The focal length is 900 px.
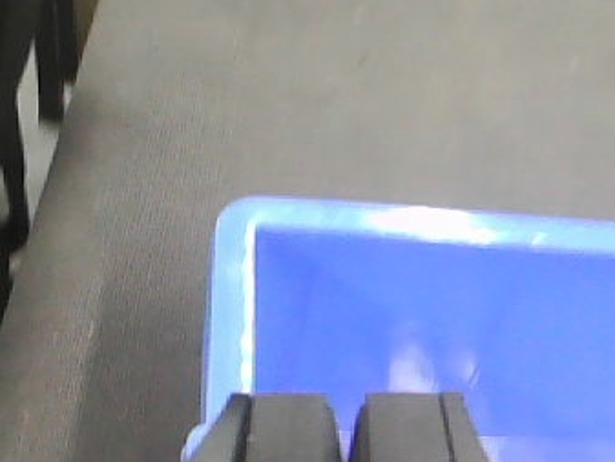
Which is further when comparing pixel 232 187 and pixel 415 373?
pixel 232 187

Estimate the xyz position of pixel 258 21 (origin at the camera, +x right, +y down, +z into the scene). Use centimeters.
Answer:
(-4.5, -19.0, 81.0)

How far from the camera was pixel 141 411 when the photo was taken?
0.533m

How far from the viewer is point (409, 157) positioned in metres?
0.708

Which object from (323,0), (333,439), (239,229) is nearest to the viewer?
(333,439)

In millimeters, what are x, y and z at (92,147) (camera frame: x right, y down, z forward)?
(-161, -63, 678)

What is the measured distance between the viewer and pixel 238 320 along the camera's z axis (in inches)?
14.60

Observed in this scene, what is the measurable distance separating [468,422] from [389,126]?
64.0 cm

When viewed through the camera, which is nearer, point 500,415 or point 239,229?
point 239,229

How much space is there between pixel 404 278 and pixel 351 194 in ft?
0.789

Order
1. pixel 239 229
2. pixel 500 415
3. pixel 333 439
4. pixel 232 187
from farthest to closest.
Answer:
1. pixel 232 187
2. pixel 500 415
3. pixel 239 229
4. pixel 333 439

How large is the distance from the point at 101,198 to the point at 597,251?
14.17 inches

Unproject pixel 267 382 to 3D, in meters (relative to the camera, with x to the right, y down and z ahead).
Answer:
(-0.021, 0.080, 0.479)

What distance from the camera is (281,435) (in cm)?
10.1

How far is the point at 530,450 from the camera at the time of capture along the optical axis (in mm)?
532

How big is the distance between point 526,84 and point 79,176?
394 mm

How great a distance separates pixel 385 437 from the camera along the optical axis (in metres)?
0.099

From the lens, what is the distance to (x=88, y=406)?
0.532 m

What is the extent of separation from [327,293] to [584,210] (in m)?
0.324

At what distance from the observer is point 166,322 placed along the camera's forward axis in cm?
57.8

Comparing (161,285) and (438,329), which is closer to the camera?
(438,329)

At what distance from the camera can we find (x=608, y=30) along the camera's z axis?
871mm

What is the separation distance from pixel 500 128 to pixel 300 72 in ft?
0.578
